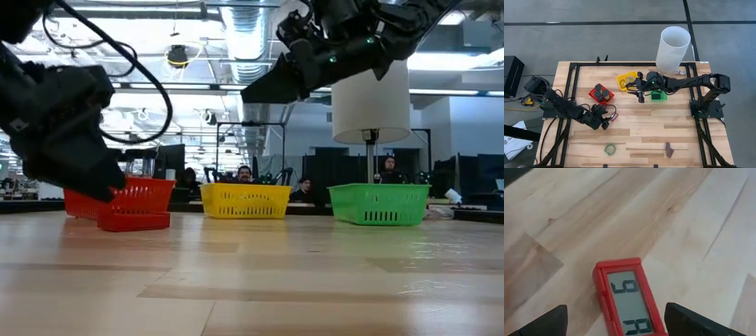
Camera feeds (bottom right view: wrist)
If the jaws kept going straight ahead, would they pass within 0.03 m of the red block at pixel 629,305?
Yes.

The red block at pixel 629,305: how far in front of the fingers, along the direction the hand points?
The red block at pixel 629,305: 0.027 m.

